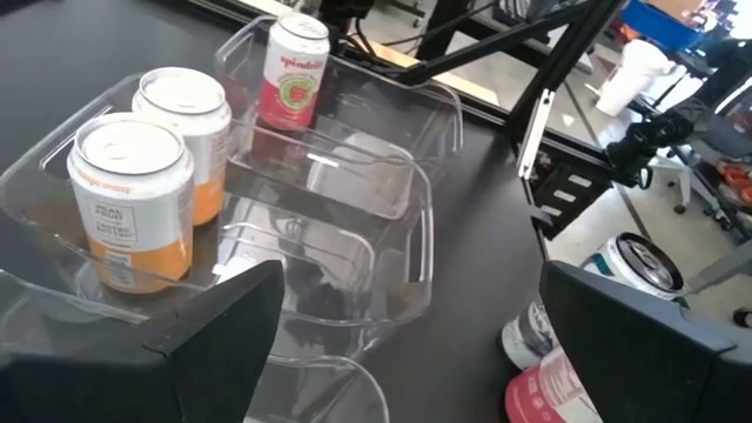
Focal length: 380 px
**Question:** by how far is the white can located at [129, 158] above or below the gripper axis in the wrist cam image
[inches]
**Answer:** up: 0.4

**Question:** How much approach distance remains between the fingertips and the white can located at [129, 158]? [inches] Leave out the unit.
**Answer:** 4.8

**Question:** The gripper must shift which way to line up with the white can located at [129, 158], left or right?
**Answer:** left

